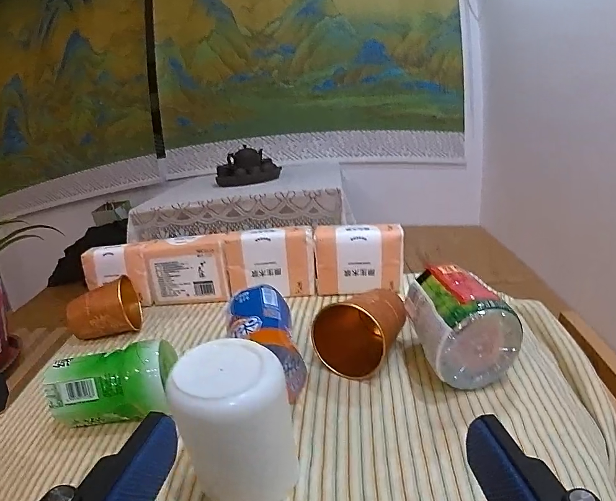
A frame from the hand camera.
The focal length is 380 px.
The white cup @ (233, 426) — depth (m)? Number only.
0.182

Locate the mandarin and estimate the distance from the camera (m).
not in view

